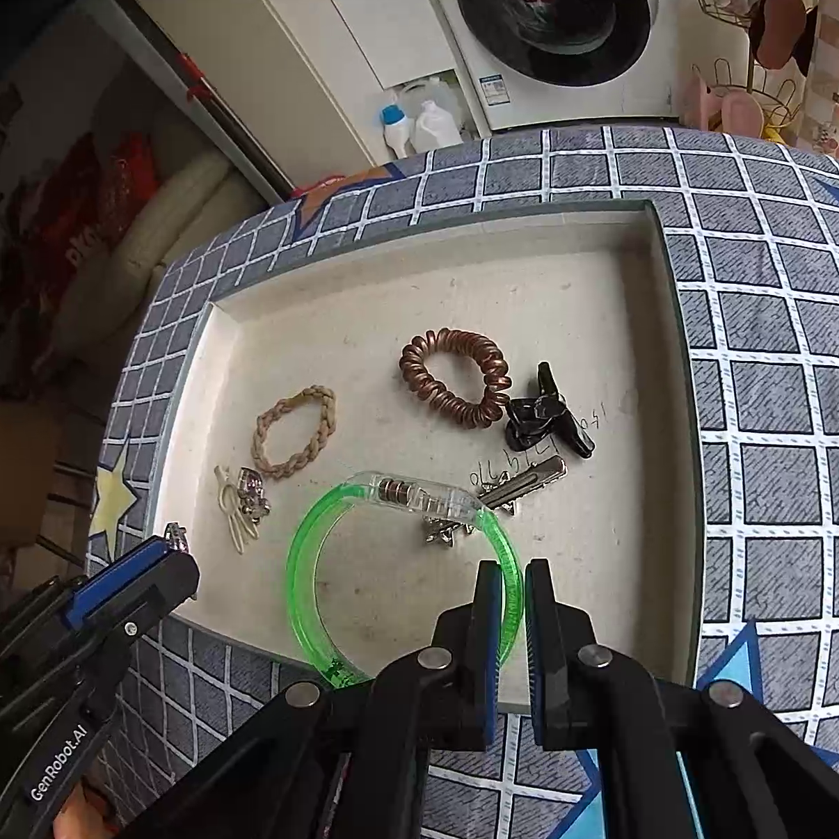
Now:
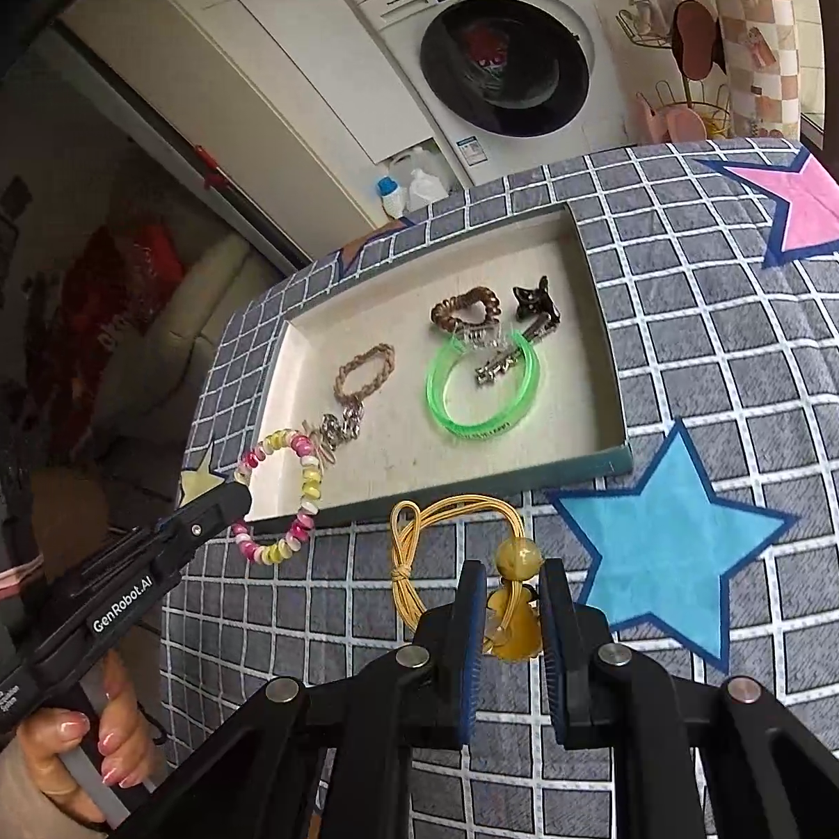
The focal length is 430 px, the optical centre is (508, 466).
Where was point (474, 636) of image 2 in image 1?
on the gripper
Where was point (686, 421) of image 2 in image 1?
[760, 627]
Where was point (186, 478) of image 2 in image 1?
[101, 477]
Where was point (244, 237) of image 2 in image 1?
[225, 155]
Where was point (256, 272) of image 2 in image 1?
[237, 192]
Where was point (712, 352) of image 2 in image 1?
[819, 519]
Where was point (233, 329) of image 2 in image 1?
[169, 283]
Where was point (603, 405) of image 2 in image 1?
[654, 583]
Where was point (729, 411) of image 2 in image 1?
[816, 619]
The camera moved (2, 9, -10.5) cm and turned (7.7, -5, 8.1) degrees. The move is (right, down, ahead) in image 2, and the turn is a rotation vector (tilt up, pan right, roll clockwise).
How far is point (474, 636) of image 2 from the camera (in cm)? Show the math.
Match in image 1: it moves with the camera, so can't triangulate
Estimated depth ≈ 8.1 cm
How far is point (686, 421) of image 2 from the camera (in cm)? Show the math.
Match in image 1: (760, 627)
Lens distortion: too large to triangulate
Estimated depth ≈ 22.6 cm
